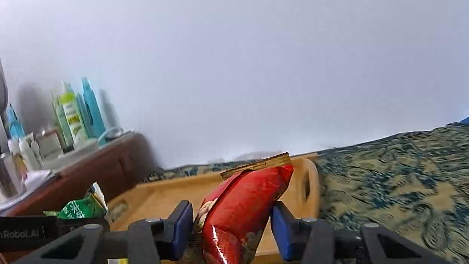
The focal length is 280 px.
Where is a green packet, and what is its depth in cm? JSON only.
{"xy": [83, 206], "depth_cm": 19.8}
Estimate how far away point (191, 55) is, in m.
0.68
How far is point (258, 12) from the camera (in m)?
0.59
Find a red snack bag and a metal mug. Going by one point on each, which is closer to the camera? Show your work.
Red snack bag: at (243, 215), depth ≈ 12.3 cm
Metal mug: at (3, 181), depth ≈ 43.0 cm
Compare the depths: 12.3 < 43.0
Closer to the camera: red snack bag
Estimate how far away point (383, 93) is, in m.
0.56
